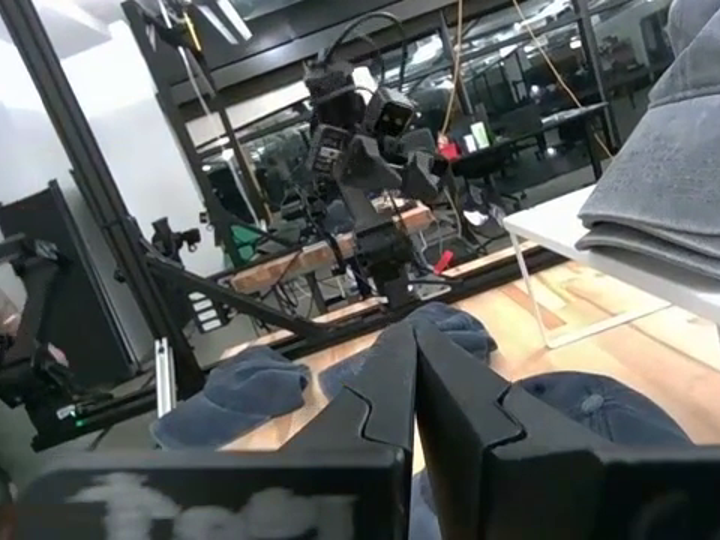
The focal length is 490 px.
Question: Could you estimate how far the spot at x=470, y=488 is from the camera? No need to be exact.
Answer: 7 cm.

Question: What distance separates the spot at x=129, y=62 from the camera? No need to be exact.
Answer: 288 cm.

Question: Tell me the distance from the camera to the spot at x=371, y=125. No need to be exact.
Answer: 58 cm.

Question: the spot at x=423, y=290 vs the spot at x=546, y=47, which is further away
Answer: The spot at x=546, y=47.

Question: From the viewpoint of this shot, is the spot at x=324, y=239 under 230 cm away? True or false?
Answer: True.

Question: Tell me how far into the scene the spot at x=707, y=252 sits, measured from the camera. No need to be exact.
Answer: 22 cm.

Question: Kindly provide the distance between the spot at x=324, y=239 and the spot at x=129, y=62. No need to be exact.
Answer: 197 cm.

